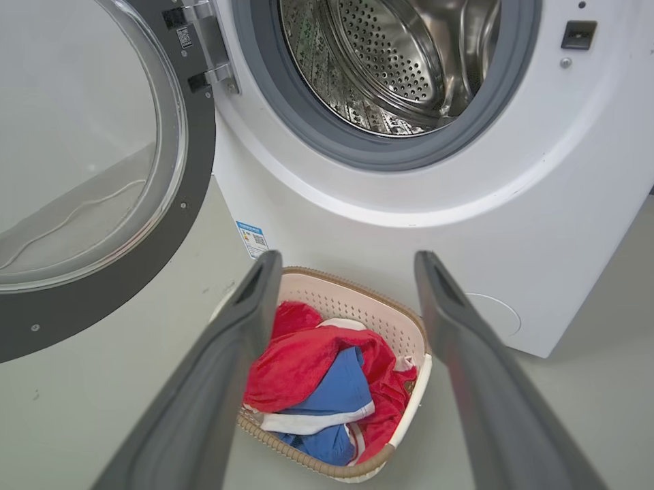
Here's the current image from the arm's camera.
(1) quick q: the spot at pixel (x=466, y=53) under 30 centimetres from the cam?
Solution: No.
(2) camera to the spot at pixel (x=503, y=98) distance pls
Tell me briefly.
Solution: About 31.9 centimetres from the camera.
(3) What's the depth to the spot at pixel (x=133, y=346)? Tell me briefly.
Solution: Roughly 68.9 centimetres.
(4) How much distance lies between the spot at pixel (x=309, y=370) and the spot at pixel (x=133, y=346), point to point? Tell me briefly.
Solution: Around 43.1 centimetres.
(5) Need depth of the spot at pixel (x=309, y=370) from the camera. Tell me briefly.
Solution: 46.3 centimetres from the camera.
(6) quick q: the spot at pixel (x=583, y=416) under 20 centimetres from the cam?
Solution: No.
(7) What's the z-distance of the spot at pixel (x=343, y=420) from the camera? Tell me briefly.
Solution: Estimated at 45.6 centimetres.
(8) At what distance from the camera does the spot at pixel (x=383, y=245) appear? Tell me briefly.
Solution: 52.0 centimetres from the camera.
